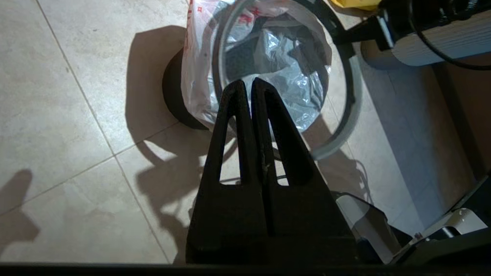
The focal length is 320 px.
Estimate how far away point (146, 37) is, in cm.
71.5
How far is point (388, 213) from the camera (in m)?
0.995
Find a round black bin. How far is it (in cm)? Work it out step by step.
Pixel: (172, 93)
Edge pixels: (169, 61), (190, 127)
Size in pixels = √((190 − 169)² + (127 − 61)²) = 69 px
True size ≈ 15.6 cm
Distance from the camera = focal length × true size ÷ size in pixels = 320 × 15.6 ÷ 69 = 72.3 cm
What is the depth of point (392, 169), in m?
1.037
